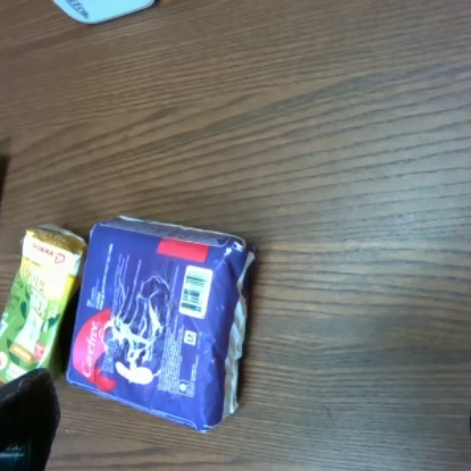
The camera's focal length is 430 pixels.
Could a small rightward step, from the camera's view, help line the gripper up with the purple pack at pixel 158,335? No
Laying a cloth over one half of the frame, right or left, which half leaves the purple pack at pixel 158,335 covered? Left
